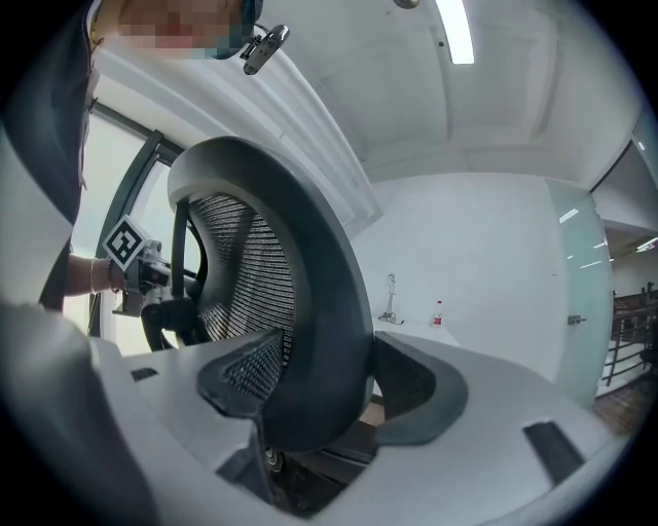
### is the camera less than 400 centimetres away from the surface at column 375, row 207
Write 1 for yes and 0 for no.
1

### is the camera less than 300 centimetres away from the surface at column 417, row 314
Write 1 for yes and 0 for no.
1

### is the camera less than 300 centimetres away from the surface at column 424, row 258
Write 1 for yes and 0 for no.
1

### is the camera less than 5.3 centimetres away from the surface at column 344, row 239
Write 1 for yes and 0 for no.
0

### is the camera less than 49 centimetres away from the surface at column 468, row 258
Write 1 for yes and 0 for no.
0

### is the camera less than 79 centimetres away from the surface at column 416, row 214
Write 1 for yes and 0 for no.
0

